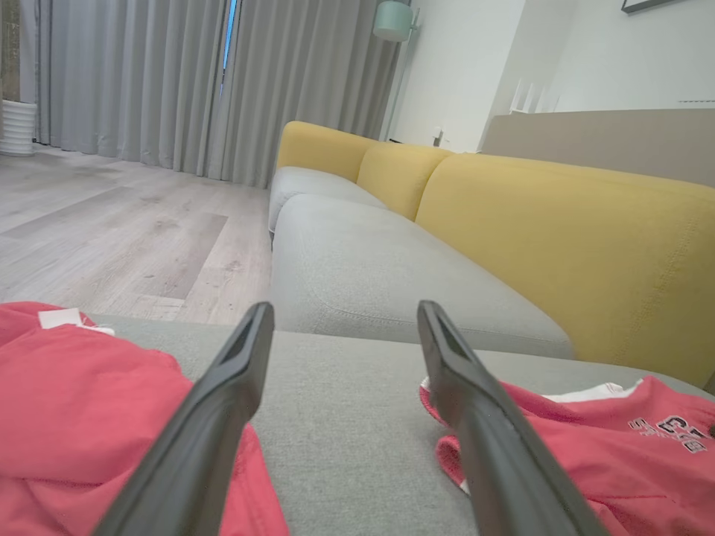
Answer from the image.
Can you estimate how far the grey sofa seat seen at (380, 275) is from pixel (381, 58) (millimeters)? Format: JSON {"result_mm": 3325}
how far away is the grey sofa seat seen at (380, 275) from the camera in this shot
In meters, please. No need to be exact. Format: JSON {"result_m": 0.71}
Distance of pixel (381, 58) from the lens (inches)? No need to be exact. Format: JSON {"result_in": 134}
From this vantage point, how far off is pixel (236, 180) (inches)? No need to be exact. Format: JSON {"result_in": 136}
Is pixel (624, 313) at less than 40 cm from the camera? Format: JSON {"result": false}
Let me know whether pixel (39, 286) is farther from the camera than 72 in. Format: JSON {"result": false}
